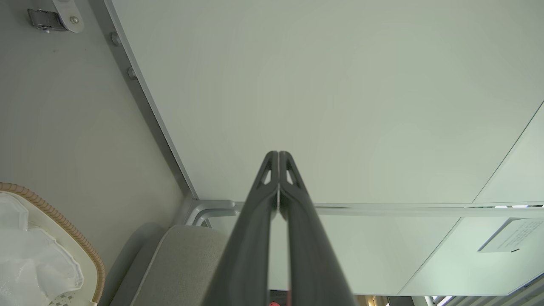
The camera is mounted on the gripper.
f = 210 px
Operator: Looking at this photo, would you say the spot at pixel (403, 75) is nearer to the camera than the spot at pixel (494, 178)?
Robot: Yes
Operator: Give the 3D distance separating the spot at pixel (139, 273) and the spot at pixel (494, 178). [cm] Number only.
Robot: 112.7
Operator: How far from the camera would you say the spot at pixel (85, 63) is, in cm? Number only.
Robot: 47.9
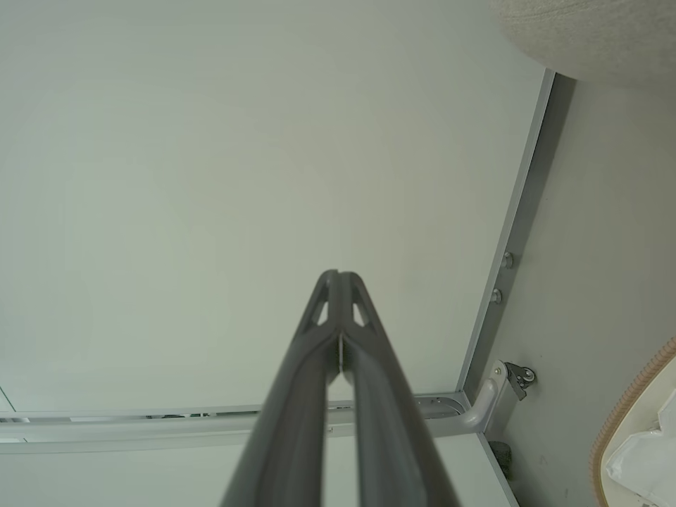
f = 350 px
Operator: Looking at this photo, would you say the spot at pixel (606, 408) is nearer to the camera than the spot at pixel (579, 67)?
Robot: No
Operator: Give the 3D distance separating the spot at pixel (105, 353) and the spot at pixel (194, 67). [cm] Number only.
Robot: 61.7
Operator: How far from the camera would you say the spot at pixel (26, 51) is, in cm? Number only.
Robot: 46.9
